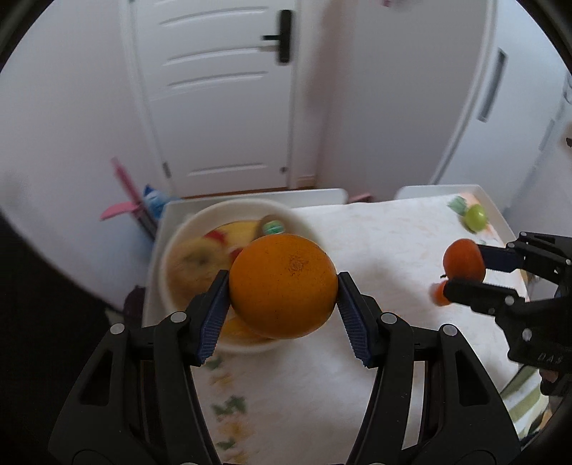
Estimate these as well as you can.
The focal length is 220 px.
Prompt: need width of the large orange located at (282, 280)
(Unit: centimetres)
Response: 5.4

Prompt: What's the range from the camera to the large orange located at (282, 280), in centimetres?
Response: 10.0

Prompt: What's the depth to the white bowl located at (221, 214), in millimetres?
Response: 289

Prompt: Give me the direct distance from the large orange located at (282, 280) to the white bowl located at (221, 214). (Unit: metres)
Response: 0.210

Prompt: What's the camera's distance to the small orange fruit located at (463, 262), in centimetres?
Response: 11.1

